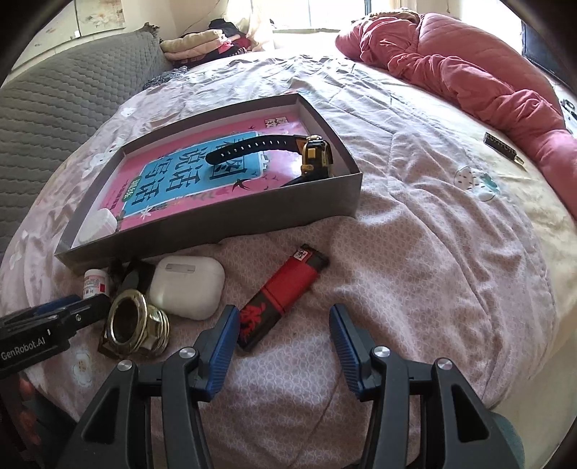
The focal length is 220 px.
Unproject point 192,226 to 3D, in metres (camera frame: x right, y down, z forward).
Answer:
(-0.066, -0.018, 0.146)

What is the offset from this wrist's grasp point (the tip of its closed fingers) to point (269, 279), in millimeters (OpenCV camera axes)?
(-11, -19, 10)

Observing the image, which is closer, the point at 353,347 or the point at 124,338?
the point at 353,347

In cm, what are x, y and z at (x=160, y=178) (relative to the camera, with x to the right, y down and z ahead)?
(-15.1, -8.9, 22.4)

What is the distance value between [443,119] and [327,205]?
39.6cm

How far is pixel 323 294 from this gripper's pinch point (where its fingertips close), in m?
0.024

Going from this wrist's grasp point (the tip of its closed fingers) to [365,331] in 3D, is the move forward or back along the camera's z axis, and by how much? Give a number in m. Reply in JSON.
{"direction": "back", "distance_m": 0.038}

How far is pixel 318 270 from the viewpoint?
0.455 feet

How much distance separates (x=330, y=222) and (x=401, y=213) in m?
0.053

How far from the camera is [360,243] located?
5.54 inches

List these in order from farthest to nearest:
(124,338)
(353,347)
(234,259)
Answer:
(234,259), (124,338), (353,347)

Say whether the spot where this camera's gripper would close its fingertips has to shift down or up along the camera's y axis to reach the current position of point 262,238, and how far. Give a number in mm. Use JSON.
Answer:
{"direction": "up", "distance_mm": 47}

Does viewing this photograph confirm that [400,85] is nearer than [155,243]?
No

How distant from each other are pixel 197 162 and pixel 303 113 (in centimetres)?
15.4

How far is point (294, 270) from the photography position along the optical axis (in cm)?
13.8

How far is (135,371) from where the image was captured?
61 mm

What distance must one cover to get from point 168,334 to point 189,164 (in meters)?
0.193

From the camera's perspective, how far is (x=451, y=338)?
10.3cm

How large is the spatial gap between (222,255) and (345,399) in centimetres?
12.2

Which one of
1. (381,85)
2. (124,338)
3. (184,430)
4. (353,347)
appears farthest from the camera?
(381,85)

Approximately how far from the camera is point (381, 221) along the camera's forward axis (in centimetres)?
14.2

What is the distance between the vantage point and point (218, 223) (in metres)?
0.148

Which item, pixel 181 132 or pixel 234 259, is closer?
pixel 234 259

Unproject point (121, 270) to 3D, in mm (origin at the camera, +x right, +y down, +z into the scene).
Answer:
(-142, 16, 152)

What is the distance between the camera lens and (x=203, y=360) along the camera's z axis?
73mm

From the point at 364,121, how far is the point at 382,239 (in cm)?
22.9

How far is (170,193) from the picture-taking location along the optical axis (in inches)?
7.84
